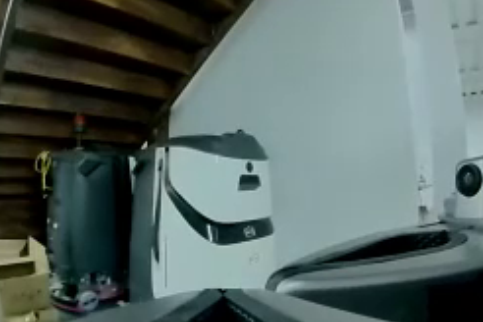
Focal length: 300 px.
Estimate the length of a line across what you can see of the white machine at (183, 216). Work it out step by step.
Physical size ≈ 68.1 cm
Edge pixels: (134, 220), (269, 210)
Size in pixels = √((269 - 134)² + (220 - 210)²) = 135 px
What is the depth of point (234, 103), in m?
1.862
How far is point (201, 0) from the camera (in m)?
1.670
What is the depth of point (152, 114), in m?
2.330
